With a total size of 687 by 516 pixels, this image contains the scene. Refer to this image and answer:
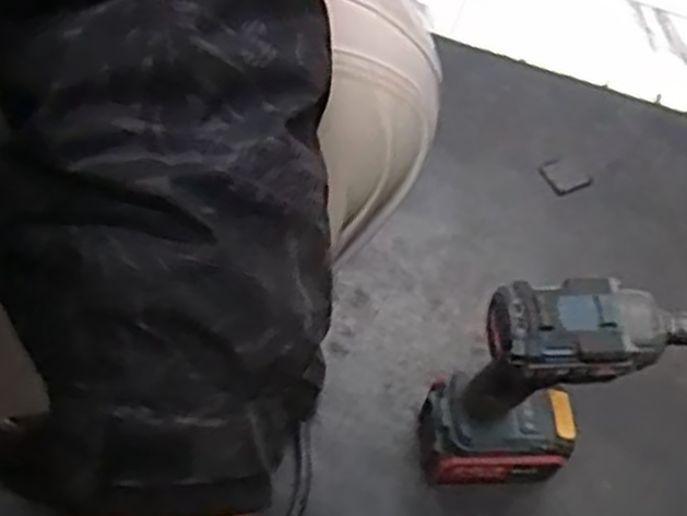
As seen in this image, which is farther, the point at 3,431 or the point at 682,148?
the point at 682,148

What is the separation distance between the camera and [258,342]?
27.4 centimetres

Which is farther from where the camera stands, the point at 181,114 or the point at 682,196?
the point at 682,196

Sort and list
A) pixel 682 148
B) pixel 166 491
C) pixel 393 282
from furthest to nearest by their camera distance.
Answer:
pixel 682 148, pixel 393 282, pixel 166 491

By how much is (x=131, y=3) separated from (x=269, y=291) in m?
0.098

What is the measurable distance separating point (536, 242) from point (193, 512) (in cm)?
70.3

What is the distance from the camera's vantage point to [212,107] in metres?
0.285

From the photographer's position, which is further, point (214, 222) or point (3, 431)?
point (3, 431)

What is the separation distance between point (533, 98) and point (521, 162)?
0.089 m

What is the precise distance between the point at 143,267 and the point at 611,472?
0.669 meters

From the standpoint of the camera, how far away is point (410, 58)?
0.381 metres

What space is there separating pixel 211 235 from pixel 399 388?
581 mm

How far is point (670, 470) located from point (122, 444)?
2.278 ft

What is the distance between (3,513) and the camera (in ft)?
2.415

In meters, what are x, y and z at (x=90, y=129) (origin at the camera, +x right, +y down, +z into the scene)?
(-0.080, -0.040, 0.275)

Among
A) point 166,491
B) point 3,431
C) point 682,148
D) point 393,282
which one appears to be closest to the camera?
point 166,491

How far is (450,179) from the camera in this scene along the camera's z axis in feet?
3.099

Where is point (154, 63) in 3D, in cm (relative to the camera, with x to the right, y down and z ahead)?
(-5.9, -6.1, 27.6)

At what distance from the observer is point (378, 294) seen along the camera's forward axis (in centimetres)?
87.6

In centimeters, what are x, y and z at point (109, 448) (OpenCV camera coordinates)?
(-7.3, 5.9, 26.9)

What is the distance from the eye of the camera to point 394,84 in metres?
0.369

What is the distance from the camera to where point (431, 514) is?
77.2 cm

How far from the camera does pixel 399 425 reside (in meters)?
0.807
